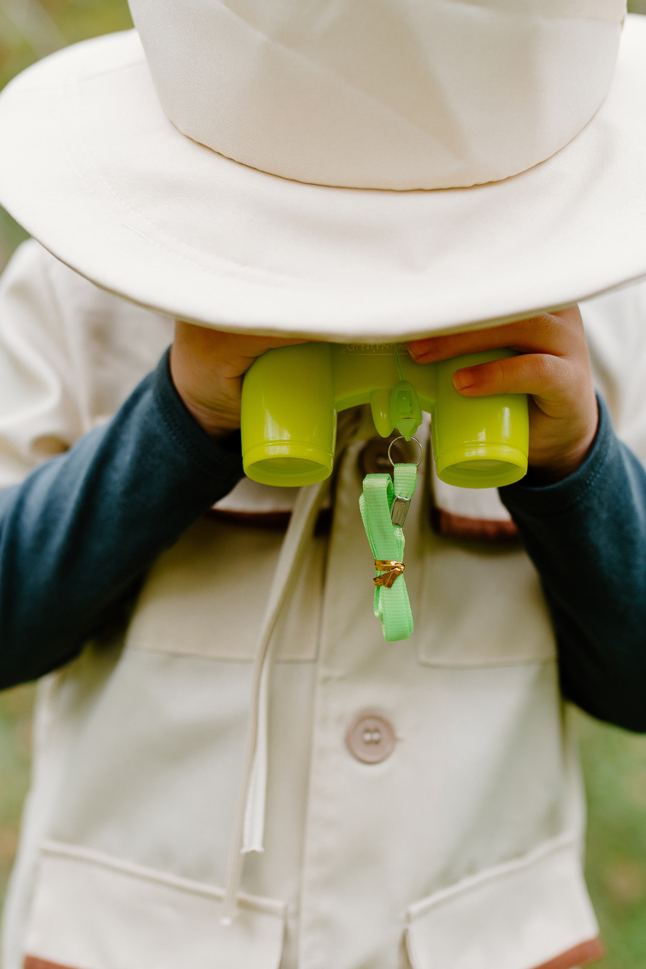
* **the jacket pocket at (227,596) distance from lens:** 48.1 cm
* **the white drawstring cord at (260,695) to the green lanyard strap at (389,548) straight line:** 10.1 cm
* **distance between the point at (302,265) and the jacket pocket at (227,596):** 18.0 cm
* **the white drawstring cord at (260,695) range from camera:** 44.4 cm
* **sensor-to-green lanyard strap at (389,548) distance:** 37.7 cm
